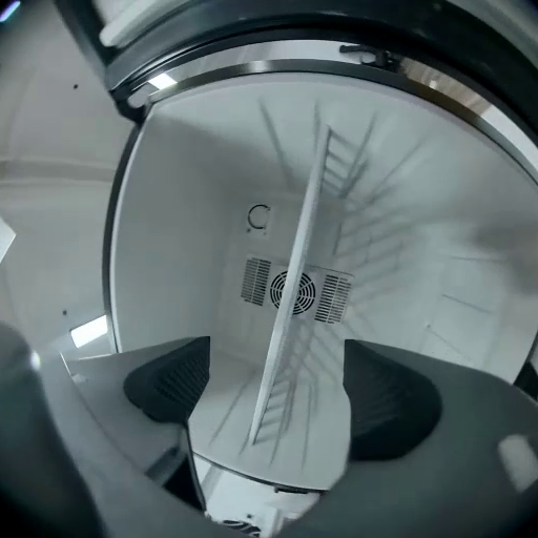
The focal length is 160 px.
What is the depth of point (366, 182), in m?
0.16
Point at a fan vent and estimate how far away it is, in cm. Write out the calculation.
Position in the image: (255, 277)
Edge pixels: (251, 303), (259, 258)
Size in pixels = √((259 − 251)² + (303 − 258)²) = 46 px
Real size ≈ 8.8 cm
Depth = focal length × real size ÷ size in pixels = 160 × 8.8 ÷ 46 = 30.6 cm
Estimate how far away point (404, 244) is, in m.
0.23
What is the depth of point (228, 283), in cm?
30.7
